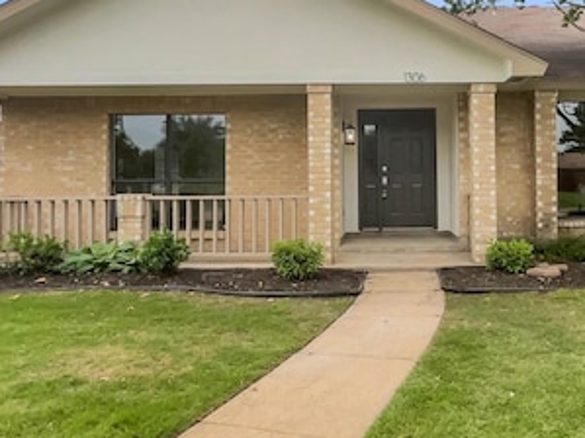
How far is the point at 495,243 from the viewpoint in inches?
336

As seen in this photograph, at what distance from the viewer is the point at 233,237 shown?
11171 millimetres

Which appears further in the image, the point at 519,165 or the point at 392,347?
the point at 519,165

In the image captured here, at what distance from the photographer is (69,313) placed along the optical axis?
7.45 m

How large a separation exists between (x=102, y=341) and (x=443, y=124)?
25.9ft

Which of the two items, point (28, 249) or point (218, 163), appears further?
point (218, 163)

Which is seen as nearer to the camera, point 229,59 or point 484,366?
point 484,366

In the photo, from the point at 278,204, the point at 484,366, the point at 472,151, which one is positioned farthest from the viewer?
the point at 278,204

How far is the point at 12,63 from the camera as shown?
9797 millimetres

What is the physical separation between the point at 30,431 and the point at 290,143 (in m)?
7.69

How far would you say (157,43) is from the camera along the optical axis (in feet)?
30.6

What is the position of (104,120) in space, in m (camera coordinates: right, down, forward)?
(-3.55, -1.98, 11.67)

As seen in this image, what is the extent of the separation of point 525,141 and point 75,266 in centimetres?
821

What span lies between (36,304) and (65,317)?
0.92 metres

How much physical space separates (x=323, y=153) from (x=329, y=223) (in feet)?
3.71

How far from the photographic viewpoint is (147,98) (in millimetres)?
11508

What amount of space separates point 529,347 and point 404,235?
6339mm

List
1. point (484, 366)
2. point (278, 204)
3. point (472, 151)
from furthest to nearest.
point (278, 204) > point (472, 151) > point (484, 366)

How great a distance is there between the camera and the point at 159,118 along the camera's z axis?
38.3 ft

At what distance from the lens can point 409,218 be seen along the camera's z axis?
1223 centimetres

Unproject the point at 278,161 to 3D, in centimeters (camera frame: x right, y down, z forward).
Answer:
(-21, -116, 1128)

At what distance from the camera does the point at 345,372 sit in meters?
5.09

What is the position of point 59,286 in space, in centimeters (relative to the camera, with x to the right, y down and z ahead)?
(-324, 90, 897)
